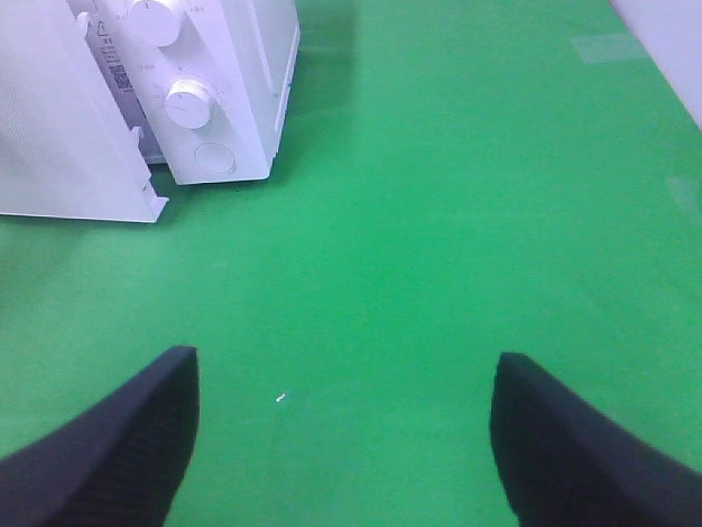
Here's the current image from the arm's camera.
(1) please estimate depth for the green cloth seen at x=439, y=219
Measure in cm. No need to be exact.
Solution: 49 centimeters
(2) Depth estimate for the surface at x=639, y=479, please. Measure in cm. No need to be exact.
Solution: 7 centimeters
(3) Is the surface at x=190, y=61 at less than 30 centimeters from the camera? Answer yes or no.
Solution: no
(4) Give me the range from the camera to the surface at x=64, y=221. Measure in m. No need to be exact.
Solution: 0.54 meters
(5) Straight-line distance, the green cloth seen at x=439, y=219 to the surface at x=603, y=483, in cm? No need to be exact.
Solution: 42 centimeters
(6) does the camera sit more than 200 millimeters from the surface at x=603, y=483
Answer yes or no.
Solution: no
